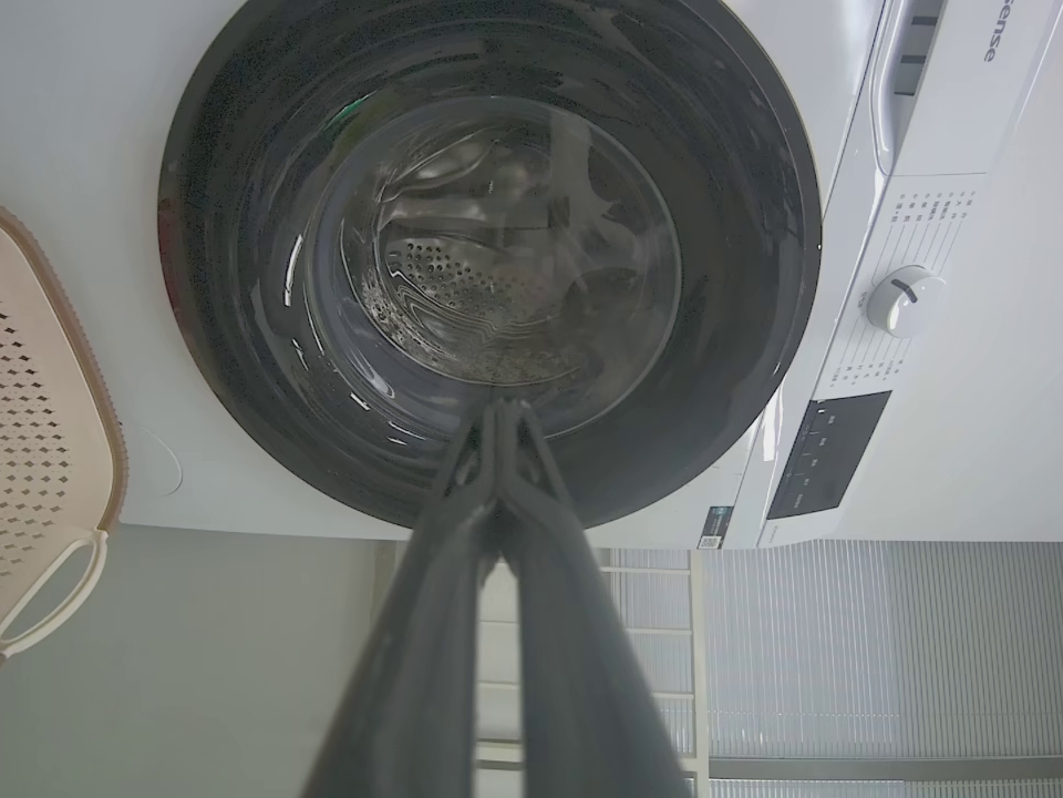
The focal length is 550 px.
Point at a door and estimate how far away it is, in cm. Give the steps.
Position in the image: (246, 276)
Edge pixels: (163, 263), (818, 263)
Size in the image = 818 - 163 = 655 px
Actual size ≈ 49.4 cm
Depth = focal length × actual size / size in the image = 550 × 49.4 / 655 = 41.5 cm
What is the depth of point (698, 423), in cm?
47.4
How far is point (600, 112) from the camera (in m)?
0.38
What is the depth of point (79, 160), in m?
0.41
